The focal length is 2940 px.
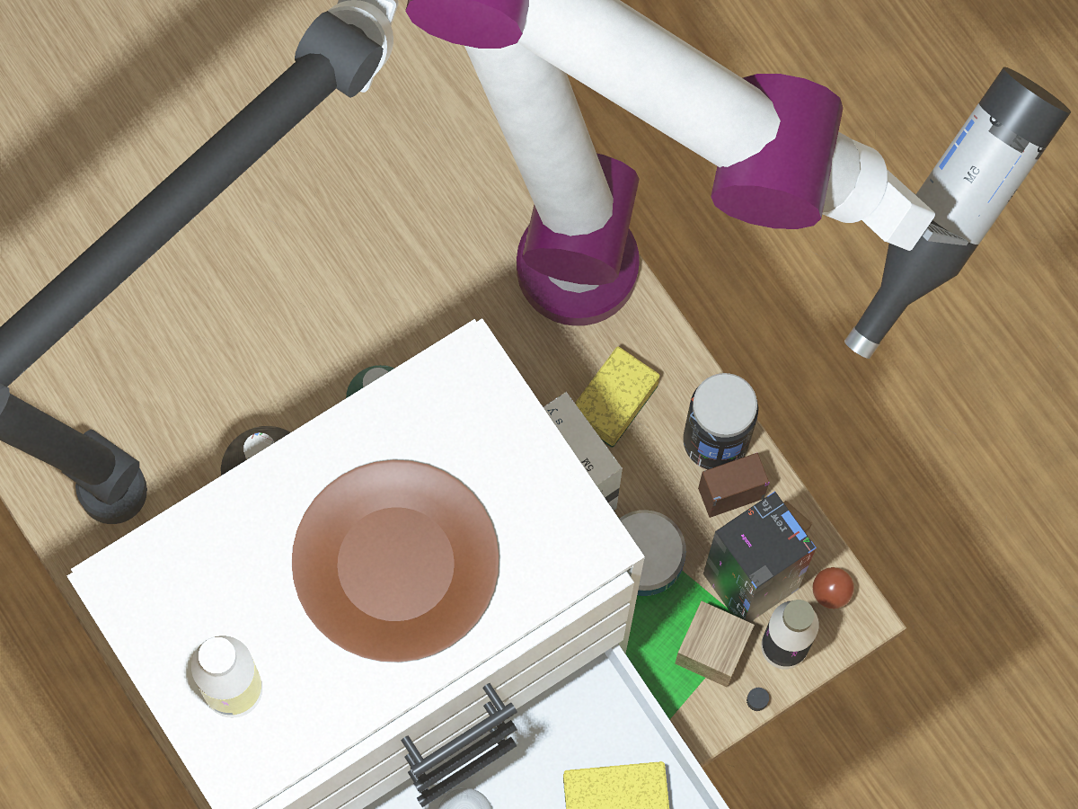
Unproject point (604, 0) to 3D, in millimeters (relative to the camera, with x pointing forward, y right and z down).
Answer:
(2476, 55, -341)

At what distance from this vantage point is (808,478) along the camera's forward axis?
4.022 m

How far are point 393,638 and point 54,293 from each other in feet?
1.361

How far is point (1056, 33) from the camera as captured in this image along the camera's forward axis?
4208mm

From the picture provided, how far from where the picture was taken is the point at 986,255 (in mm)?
4114

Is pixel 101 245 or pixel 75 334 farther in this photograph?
pixel 75 334

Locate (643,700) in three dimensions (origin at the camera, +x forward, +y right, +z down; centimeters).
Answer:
(286.1, 10.2, 28.9)

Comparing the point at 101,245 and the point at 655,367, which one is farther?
the point at 655,367

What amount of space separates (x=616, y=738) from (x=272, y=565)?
0.484 meters

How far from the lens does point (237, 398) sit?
3.096m

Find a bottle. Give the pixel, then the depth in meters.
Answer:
[965, 196], 2.736 meters

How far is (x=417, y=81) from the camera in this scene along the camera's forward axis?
319.8cm

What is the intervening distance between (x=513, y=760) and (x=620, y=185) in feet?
1.916

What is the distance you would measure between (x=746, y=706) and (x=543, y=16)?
2.867 ft

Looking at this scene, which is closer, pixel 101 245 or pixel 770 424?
pixel 101 245

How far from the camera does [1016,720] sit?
3.932 meters

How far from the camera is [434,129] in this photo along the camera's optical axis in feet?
10.440

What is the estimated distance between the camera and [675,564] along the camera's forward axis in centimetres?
301.5
